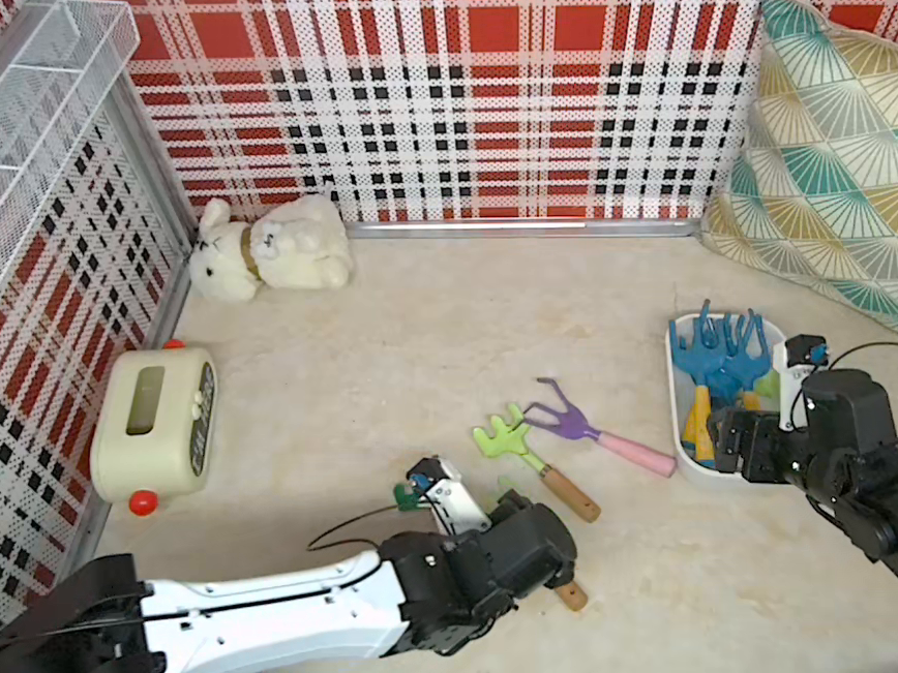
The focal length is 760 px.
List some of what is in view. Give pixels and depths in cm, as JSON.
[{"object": "white plush bunny toy", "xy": [303, 242], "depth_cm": 106.7}, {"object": "cream toy clock radio", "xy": [154, 420], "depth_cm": 90.0}, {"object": "teal yellow patterned pillow", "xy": [878, 182], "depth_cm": 93.6}]
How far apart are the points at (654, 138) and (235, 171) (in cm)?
66.6
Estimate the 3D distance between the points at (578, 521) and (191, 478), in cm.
46.8
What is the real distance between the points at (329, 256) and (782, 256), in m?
0.666
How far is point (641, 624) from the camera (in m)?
0.856
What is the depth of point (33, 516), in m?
0.888
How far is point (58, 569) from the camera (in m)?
0.933
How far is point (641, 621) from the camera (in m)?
0.853
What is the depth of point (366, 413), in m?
1.026
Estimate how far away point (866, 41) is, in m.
0.929
